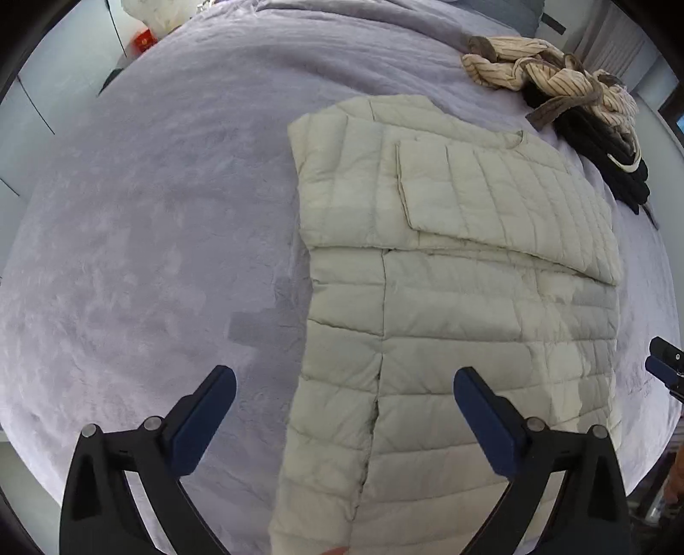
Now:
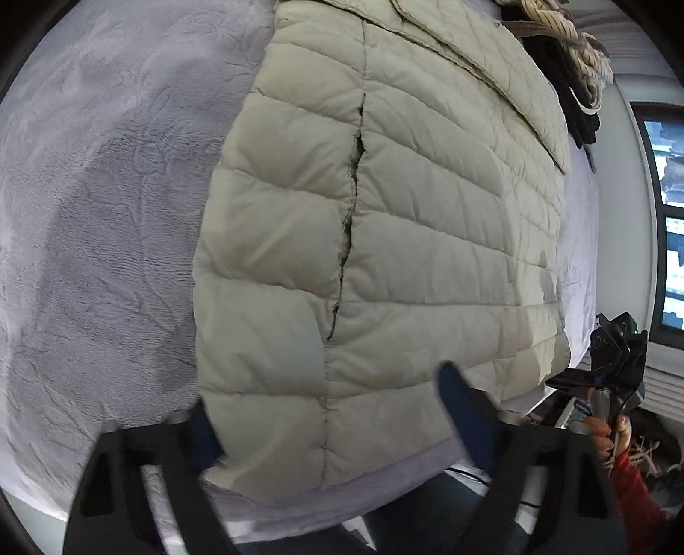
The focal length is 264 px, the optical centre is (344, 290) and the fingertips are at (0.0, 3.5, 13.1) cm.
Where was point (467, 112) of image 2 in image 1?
[486, 317]
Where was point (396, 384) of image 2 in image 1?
[401, 543]
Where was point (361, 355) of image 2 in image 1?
[373, 528]
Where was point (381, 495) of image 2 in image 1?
out of view
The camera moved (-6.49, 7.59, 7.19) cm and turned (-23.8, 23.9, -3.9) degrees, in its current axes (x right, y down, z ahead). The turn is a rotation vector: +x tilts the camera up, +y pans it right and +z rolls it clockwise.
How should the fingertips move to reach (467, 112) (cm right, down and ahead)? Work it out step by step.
In image 1: (486, 317)
Lens distortion: too large to triangulate
Depth by eye ≈ 15.7 cm
Right of the camera ≈ 9.8 cm
Down from the camera ≈ -14.1 cm
From the fingertips = (right, down, depth) − fingertips = (9.8, -14.1, 15.7) − (0.0, 3.5, 13.1) = (9.8, -17.6, 2.6) cm
Between the fingers? no
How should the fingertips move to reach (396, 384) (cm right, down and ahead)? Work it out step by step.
In image 1: (401, 543)
Lens distortion: too large to triangulate
Depth by eye ≈ 12.6 cm
Right of the camera ≈ 2.6 cm
Down from the camera ≈ 4.7 cm
From the fingertips = (right, down, depth) − fingertips = (2.6, 4.7, 12.6) − (0.0, 3.5, 13.1) = (2.6, 1.2, -0.5) cm
Between the fingers? maybe
